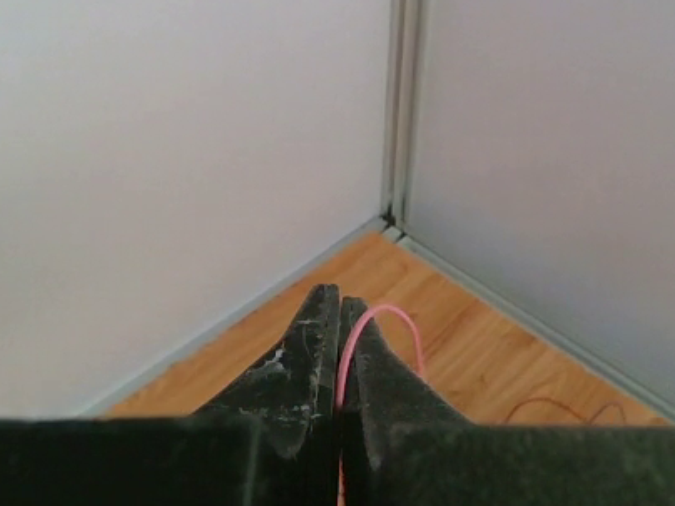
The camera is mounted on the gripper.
Relative to the camera, point (370, 104) sits at a depth of 85.9 cm.
The picture puts point (223, 401) at a depth of 8.7 cm.
From the viewpoint of this photo, point (39, 371) is 68.1 cm away.
Comparing point (408, 216) and point (182, 72), the smaller distance from the camera belongs to point (182, 72).
The estimated distance from point (223, 401) to point (39, 371) is 67.1 cm.
Measured point to point, point (408, 216) and point (296, 309) are 25.9 cm apart.
